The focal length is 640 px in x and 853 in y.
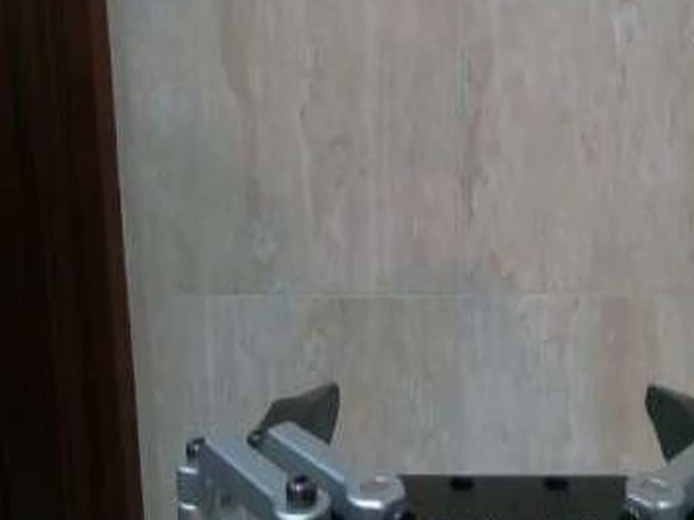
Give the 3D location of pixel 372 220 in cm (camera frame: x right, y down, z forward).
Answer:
(2.0, -2.1, 45.5)

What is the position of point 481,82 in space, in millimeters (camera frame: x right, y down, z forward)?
(93, -91, 424)

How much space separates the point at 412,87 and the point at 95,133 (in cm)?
21.4

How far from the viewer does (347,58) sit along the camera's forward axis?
440 millimetres

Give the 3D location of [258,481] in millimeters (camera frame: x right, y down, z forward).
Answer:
(-17, 34, 142)

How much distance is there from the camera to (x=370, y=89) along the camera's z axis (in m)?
0.440

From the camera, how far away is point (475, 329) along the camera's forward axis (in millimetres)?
452

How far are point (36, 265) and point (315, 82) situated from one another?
0.219 metres

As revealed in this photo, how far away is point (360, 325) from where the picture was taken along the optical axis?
469 millimetres

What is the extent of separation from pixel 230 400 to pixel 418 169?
190 millimetres

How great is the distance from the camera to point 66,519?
516 millimetres

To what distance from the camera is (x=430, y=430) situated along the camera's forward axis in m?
0.471

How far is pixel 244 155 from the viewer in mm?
467

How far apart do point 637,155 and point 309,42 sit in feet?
0.765

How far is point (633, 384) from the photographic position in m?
0.433

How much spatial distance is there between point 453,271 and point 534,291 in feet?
0.191

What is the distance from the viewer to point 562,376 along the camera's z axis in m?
0.443

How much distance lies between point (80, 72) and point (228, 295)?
149 millimetres
